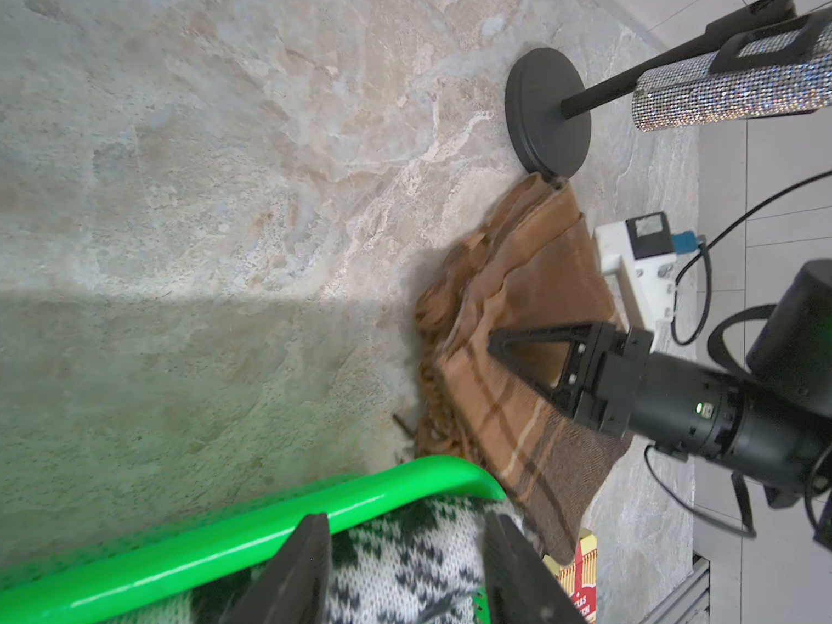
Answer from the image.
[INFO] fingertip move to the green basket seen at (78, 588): 9.3 cm left, then 2.2 cm down, then 0.4 cm back
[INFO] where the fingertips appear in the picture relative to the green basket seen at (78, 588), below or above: above
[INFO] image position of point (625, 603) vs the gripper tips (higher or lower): lower
